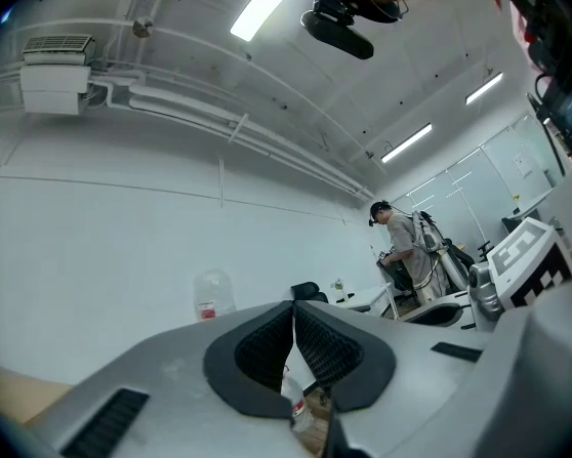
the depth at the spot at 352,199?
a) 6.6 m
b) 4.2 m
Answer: b
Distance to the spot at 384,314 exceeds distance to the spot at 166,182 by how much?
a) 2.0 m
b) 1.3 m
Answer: b
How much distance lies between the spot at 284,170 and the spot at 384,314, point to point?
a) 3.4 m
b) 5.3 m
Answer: a
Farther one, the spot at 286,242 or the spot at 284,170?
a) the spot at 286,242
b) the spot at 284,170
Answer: b
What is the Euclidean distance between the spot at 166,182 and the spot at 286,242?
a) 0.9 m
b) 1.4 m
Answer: b
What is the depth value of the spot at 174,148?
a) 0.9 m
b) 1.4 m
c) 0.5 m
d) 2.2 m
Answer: b
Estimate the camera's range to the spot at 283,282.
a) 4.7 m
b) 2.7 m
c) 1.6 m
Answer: c
